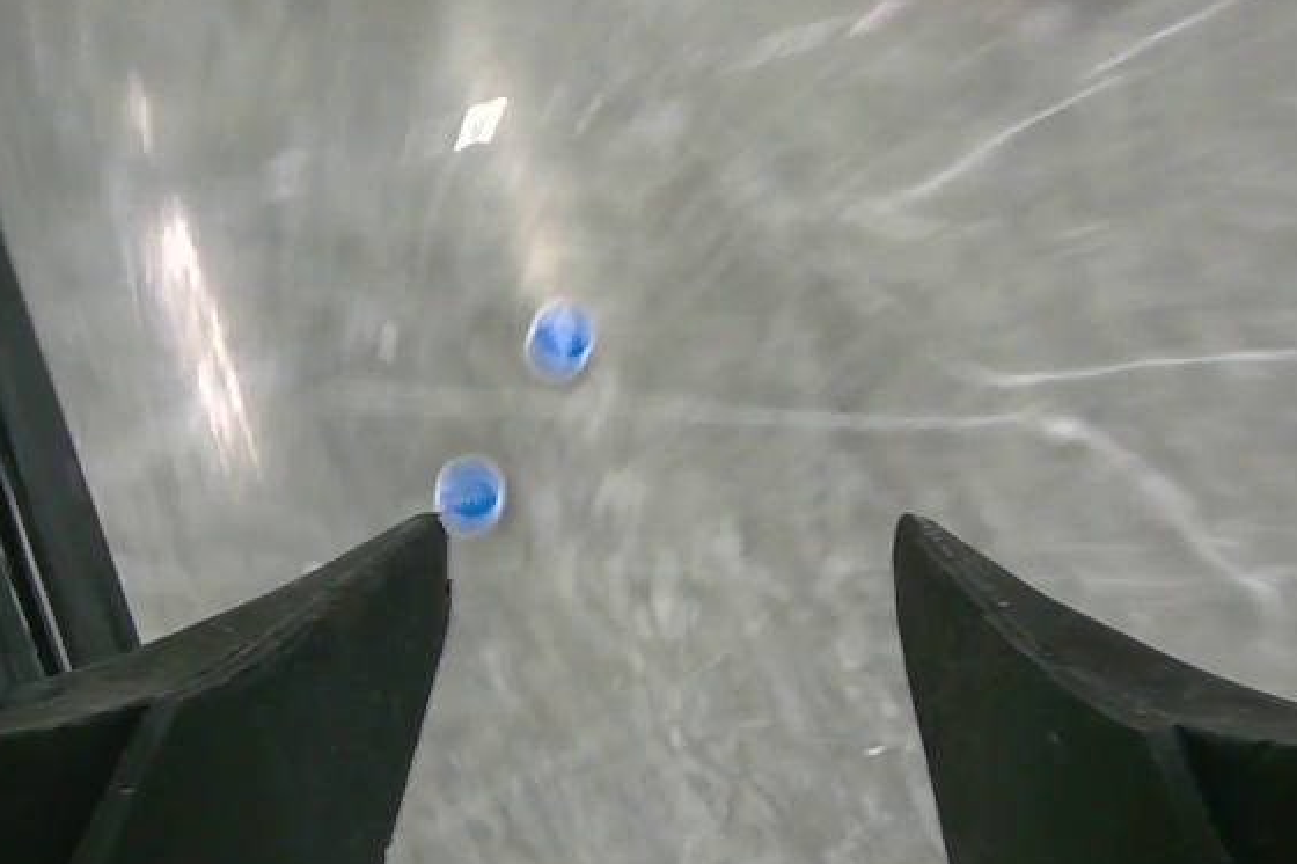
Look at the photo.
Give me the range from the camera to the blue cap at (x=469, y=482). Report lengths in centimetres.
Answer:
around 40.3 centimetres
Planning a pinch grasp on the blue cap at (x=469, y=482): how wide is it? Report lengths in centimetres.
Answer:
around 2.9 centimetres
